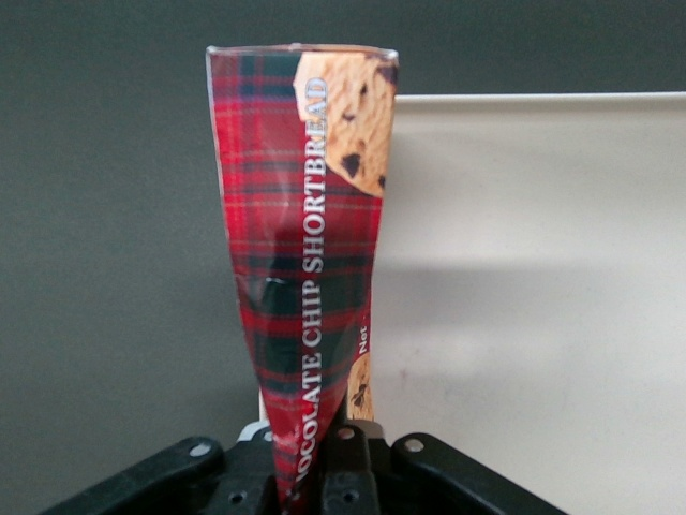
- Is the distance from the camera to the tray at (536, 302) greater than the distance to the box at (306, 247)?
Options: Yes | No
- Yes
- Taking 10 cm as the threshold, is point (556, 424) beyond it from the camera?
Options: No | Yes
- Yes
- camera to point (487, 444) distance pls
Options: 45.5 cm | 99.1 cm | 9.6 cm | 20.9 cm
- 20.9 cm
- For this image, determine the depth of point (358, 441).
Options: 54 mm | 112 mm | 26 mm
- 112 mm
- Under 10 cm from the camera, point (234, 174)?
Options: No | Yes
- Yes
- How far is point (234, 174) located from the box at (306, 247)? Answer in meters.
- 0.020 m
